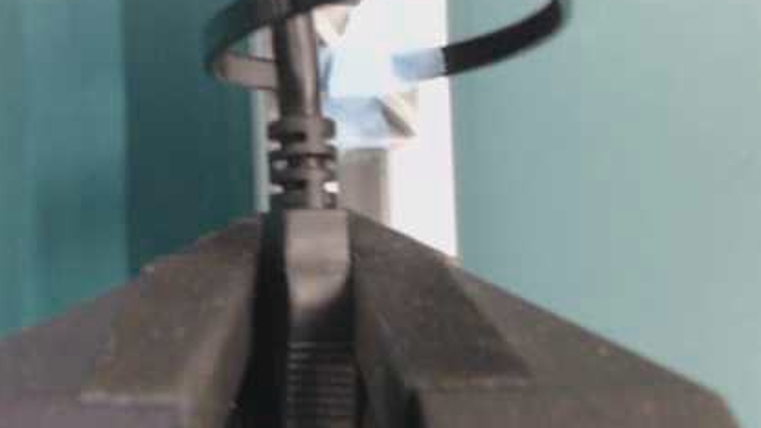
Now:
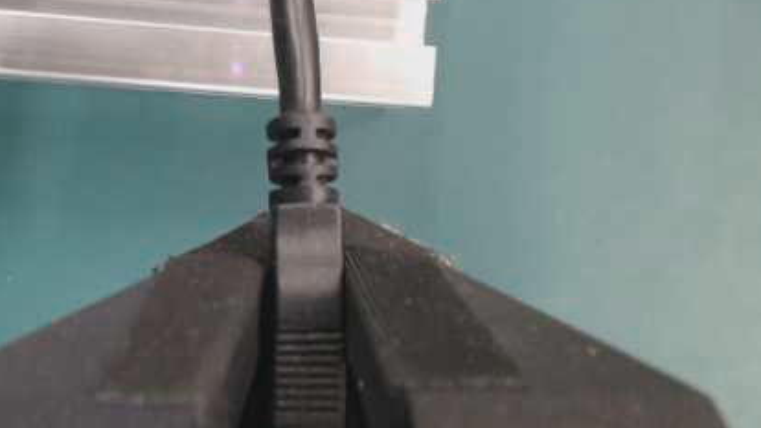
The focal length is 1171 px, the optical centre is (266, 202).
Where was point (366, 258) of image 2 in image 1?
on the gripper
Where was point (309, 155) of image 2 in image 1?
moved
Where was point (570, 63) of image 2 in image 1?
out of view
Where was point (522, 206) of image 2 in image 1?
out of view
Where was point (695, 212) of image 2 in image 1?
out of view
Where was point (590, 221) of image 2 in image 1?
out of view
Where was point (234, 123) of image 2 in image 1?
out of view
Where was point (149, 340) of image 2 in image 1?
on the gripper
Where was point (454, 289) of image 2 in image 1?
on the gripper
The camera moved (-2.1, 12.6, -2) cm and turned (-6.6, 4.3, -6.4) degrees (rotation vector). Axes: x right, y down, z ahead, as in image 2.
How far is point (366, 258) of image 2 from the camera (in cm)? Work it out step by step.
Match in image 1: it moves with the camera, so can't triangulate
Estimated depth: about 12.6 cm
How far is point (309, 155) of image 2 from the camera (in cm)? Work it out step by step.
Match in image 1: it moved, so can't triangulate
Estimated depth: about 14.0 cm
